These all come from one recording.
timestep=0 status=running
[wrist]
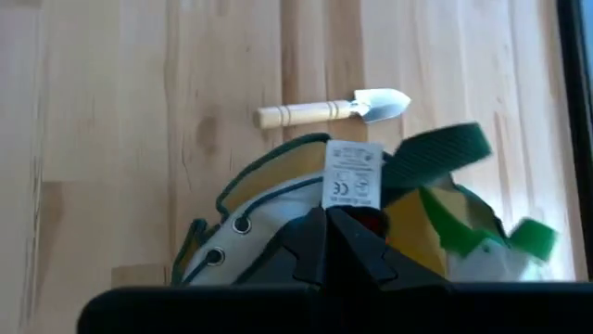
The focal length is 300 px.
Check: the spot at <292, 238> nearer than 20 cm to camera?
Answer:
yes
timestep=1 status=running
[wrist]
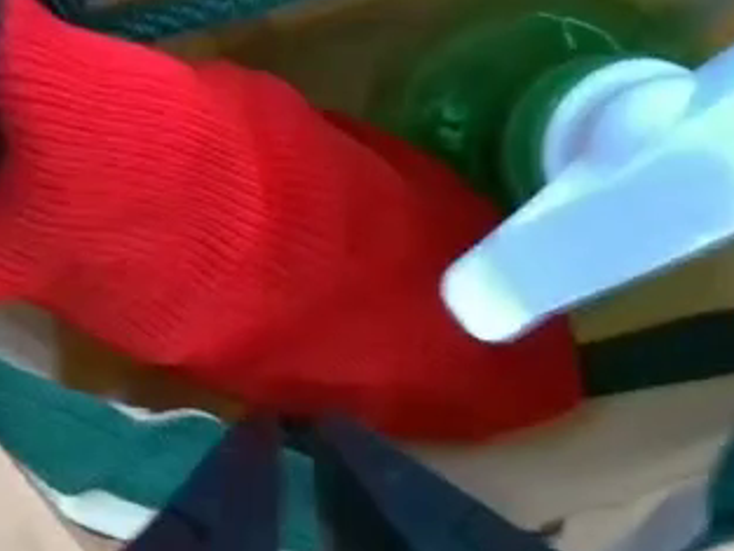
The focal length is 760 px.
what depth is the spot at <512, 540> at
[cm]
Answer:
6.9 cm, roughly.
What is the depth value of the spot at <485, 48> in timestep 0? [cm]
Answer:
Roughly 37.2 cm.
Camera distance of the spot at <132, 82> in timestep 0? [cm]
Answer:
23.6 cm, roughly.
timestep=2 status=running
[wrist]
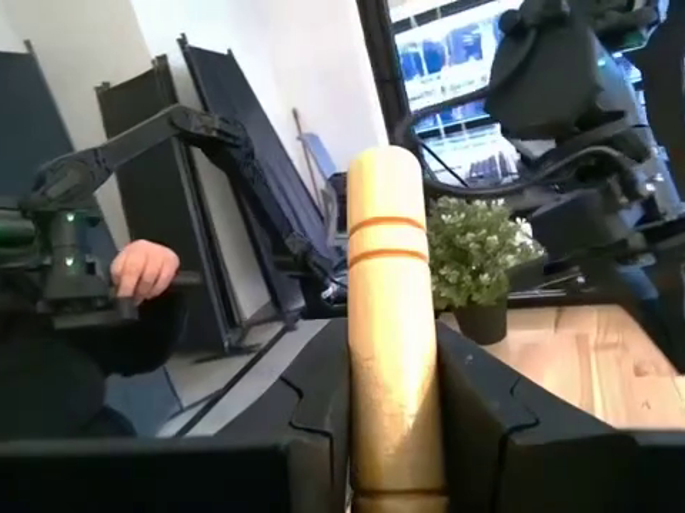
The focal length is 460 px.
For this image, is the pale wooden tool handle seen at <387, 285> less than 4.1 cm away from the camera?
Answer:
no
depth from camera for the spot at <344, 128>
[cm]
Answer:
The spot at <344, 128> sits about 370.0 cm away.
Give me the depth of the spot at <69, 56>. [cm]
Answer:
Roughly 258.1 cm from the viewpoint.
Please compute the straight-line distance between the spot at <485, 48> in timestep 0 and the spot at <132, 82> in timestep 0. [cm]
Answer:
That's roughly 39.5 cm.
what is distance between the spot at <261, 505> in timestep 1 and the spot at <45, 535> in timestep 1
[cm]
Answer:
Somewhere around 23.1 cm.
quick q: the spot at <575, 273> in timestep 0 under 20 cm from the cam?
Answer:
no
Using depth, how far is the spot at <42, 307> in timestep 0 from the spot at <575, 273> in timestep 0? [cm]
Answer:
~56.7 cm
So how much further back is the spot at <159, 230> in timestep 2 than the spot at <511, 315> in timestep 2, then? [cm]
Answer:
208.2 cm more distance.
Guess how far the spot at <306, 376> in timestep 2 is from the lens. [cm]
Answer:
Roughly 7.4 cm from the viewpoint.
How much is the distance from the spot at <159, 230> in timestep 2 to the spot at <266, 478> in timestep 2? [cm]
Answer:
The distance is about 299.3 cm.
